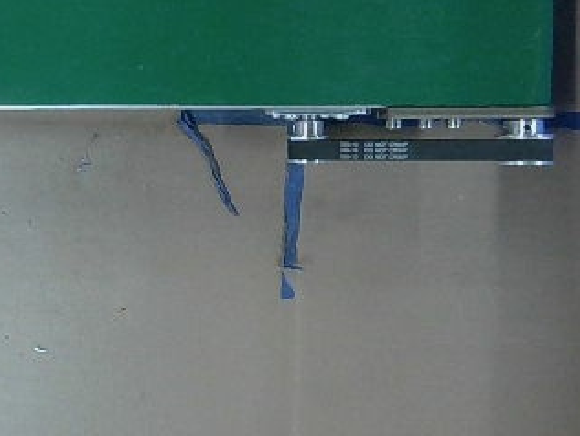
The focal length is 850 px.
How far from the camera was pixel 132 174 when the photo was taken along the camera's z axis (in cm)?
46.7

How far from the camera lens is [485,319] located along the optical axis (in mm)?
495

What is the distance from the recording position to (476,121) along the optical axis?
1.365 ft

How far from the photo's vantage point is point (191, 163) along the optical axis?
46.9 centimetres

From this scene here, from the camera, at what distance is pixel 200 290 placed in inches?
18.77

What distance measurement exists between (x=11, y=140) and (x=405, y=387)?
26.1 cm

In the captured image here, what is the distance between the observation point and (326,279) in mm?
483

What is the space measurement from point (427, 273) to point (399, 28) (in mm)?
149

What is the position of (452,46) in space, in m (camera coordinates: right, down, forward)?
(0.075, -0.080, 0.407)

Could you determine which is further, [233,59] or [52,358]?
[52,358]

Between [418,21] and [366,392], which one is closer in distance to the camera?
[418,21]

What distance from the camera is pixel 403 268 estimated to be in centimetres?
48.7

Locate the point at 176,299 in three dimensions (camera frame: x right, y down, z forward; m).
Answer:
(-0.064, 0.046, 0.476)

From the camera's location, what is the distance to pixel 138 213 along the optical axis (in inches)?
18.47

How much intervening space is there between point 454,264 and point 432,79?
0.411 ft

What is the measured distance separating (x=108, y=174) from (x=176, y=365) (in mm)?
114

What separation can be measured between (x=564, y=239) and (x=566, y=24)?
4.63 inches

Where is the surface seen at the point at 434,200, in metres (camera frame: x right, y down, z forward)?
(0.079, -0.010, 0.485)

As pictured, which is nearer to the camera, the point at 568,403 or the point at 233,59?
the point at 233,59

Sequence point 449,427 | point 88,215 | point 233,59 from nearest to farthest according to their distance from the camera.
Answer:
point 233,59 → point 88,215 → point 449,427

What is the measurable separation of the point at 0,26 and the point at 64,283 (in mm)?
152

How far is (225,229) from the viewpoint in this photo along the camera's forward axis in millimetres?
475

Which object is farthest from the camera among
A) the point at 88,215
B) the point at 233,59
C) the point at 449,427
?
the point at 449,427
